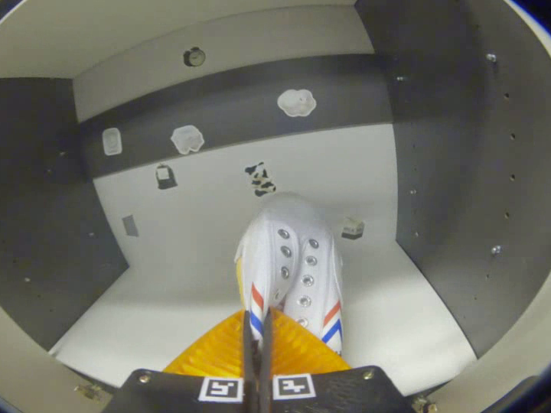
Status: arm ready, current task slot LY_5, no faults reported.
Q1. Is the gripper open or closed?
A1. It looks closed.

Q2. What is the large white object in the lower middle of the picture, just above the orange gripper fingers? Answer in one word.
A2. Shoe

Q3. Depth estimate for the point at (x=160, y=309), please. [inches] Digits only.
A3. 11.1

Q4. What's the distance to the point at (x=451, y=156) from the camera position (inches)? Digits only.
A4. 7.1

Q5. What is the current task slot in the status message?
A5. The current task slot is LY_5.

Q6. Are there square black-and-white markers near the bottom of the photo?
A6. Yes, there are two.

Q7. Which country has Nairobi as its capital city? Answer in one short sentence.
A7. Nairobi is the capital of Kenya.

